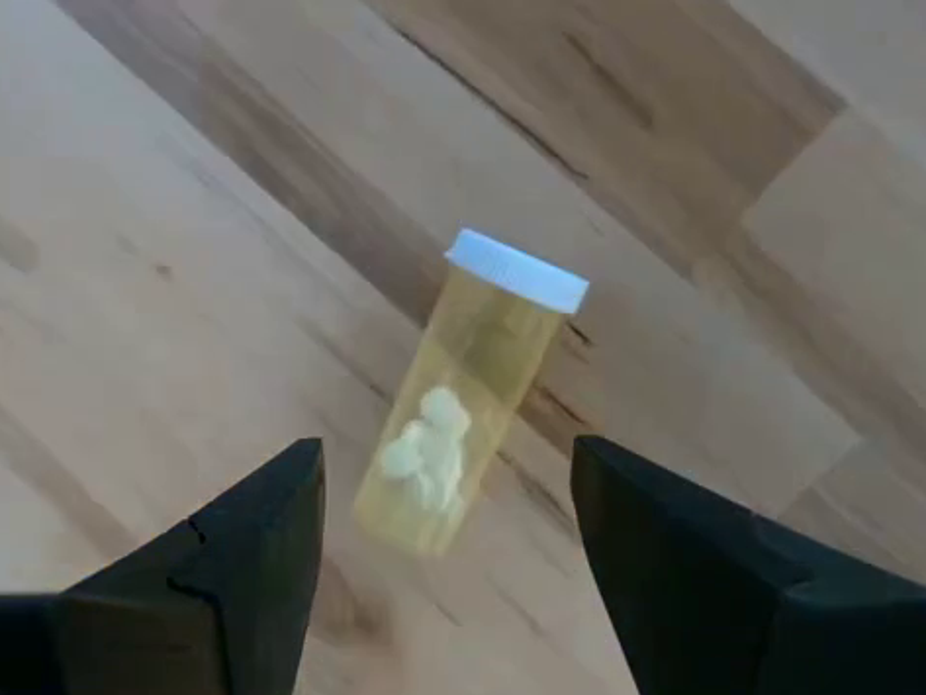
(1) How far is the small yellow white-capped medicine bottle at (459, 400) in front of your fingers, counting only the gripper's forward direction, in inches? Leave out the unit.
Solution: 1.1
